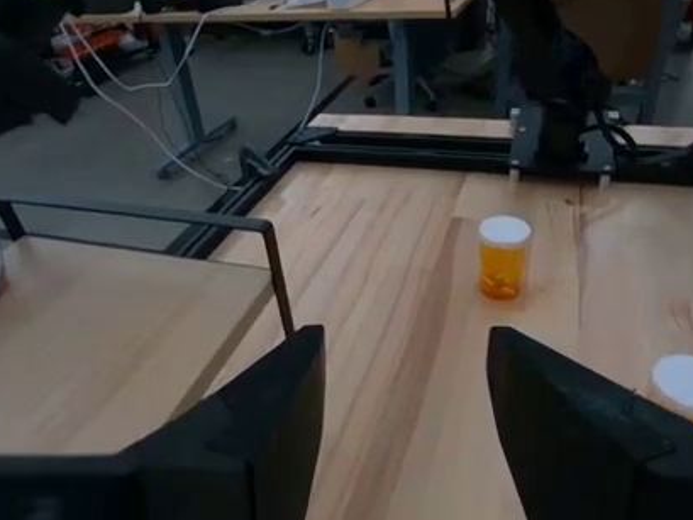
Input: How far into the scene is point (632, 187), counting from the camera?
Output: 65.4 centimetres
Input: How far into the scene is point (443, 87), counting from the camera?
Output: 351.1 centimetres
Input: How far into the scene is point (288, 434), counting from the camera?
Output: 7.2 centimetres
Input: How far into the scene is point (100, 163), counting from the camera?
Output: 309.0 centimetres
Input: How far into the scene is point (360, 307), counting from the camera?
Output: 52.0 centimetres
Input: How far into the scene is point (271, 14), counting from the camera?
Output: 231.4 centimetres
